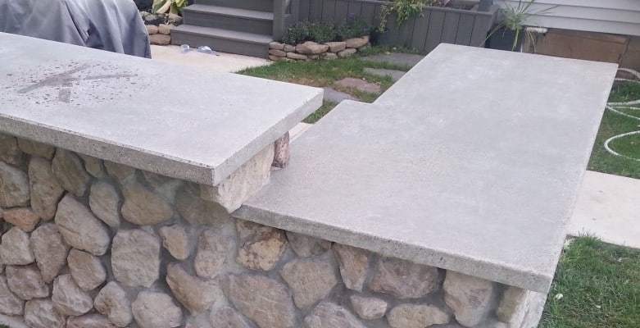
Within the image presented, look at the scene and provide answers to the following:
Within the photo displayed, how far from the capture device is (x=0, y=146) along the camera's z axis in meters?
2.03

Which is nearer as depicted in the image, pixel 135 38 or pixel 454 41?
pixel 135 38

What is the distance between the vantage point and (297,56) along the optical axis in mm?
5891

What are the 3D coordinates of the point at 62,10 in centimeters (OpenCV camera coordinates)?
(-144, -86, 340)

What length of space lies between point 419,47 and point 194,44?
232 cm

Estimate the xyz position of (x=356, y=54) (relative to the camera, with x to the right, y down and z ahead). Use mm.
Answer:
(370, -1098, 6105)

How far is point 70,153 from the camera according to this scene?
190 centimetres

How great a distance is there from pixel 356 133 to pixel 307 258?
73 cm

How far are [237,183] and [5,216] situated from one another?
0.98 metres

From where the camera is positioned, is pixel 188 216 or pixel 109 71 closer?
pixel 188 216

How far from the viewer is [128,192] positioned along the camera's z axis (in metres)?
1.86

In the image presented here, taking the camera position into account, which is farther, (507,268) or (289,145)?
(289,145)

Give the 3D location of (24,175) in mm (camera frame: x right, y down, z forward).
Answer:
(-996, 37, 2049)

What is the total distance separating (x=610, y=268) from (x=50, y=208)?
236 centimetres

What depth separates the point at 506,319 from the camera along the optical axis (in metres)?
1.65

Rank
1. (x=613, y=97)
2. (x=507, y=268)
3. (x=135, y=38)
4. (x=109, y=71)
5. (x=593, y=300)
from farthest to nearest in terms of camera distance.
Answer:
1. (x=613, y=97)
2. (x=135, y=38)
3. (x=593, y=300)
4. (x=109, y=71)
5. (x=507, y=268)

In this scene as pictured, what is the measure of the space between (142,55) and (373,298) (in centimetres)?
294

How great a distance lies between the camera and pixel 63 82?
6.64ft

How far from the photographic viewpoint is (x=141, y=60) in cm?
232

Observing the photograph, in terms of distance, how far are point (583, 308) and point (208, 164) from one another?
180cm

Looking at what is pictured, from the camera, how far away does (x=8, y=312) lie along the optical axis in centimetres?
237

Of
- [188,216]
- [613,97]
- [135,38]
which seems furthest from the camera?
[613,97]

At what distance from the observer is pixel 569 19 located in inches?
228
